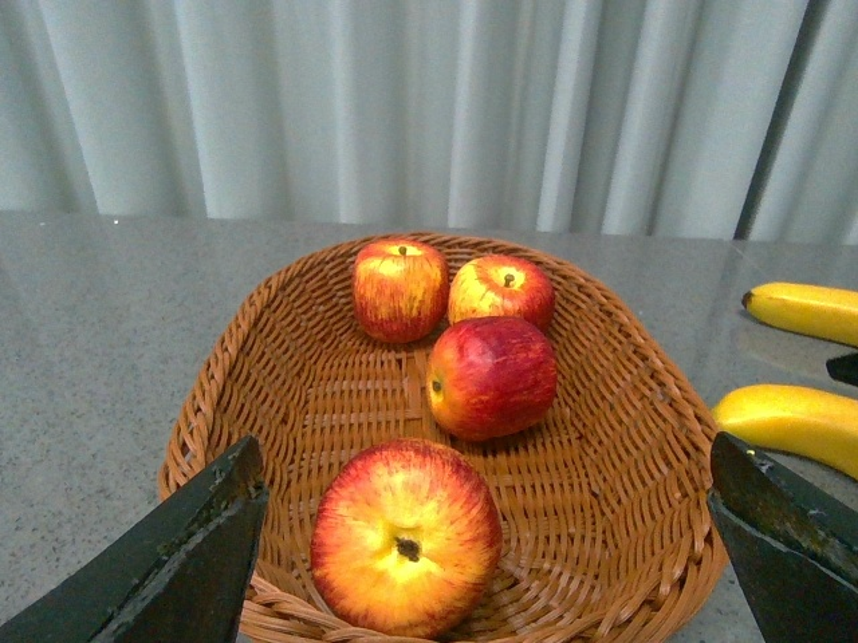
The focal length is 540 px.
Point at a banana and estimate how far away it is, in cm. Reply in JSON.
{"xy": [811, 422], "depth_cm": 30.6}
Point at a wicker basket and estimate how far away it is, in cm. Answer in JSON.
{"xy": [614, 556], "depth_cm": 23.3}
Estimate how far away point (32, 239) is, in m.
0.599
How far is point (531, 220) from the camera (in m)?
0.676
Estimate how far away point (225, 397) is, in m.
0.263
